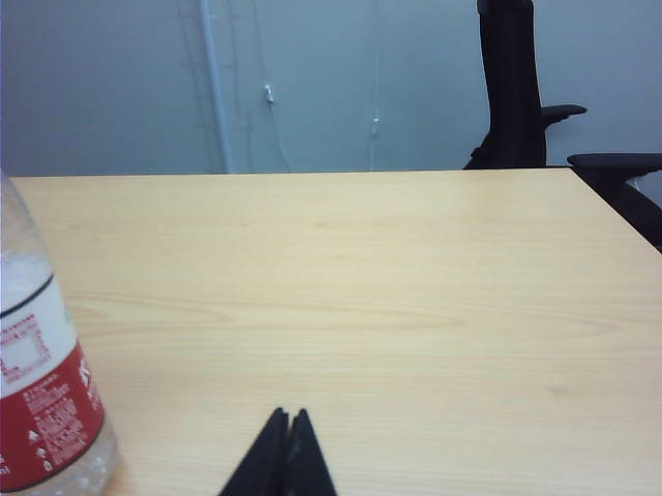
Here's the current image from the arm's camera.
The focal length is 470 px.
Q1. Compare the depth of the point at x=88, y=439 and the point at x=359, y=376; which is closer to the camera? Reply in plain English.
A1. The point at x=88, y=439, by the look of it.

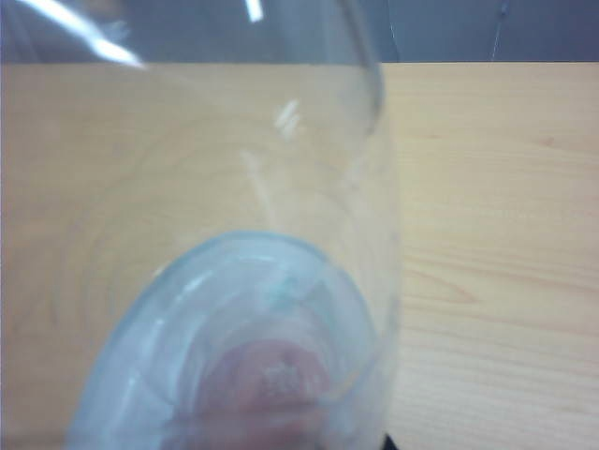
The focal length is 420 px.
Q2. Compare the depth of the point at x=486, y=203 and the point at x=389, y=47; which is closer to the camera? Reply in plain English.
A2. The point at x=486, y=203, by the look of it.

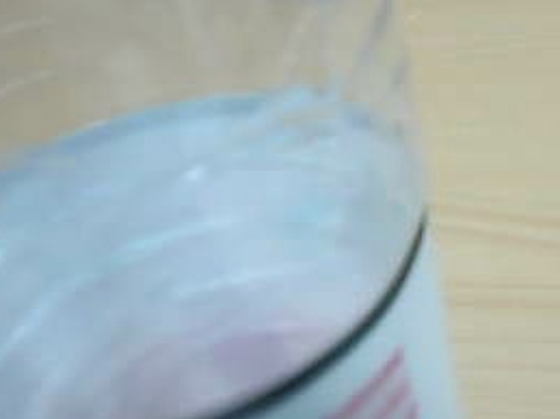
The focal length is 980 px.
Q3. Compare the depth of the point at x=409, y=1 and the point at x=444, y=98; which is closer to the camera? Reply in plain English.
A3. The point at x=444, y=98, by the look of it.

